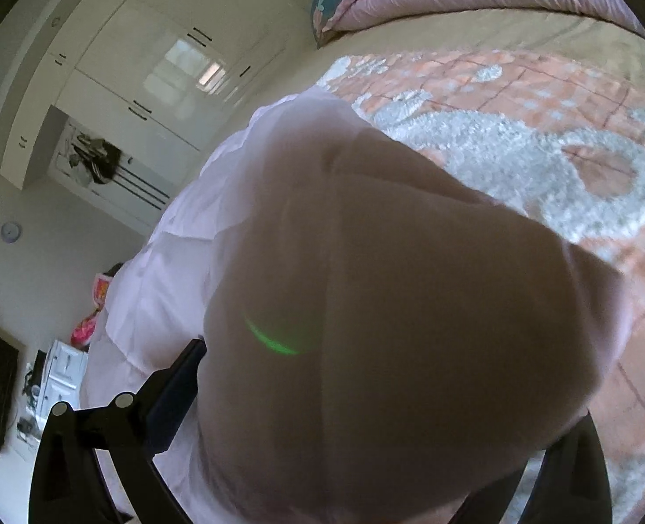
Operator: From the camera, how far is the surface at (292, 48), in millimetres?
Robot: 1790 millimetres.
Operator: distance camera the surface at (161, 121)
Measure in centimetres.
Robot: 181.5 centimetres.
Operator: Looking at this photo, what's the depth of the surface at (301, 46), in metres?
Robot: 1.801 metres.
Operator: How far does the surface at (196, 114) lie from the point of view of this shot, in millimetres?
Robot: 1908 millimetres.
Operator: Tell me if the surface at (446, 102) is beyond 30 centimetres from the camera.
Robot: No.
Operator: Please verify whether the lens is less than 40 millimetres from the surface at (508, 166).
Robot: No.
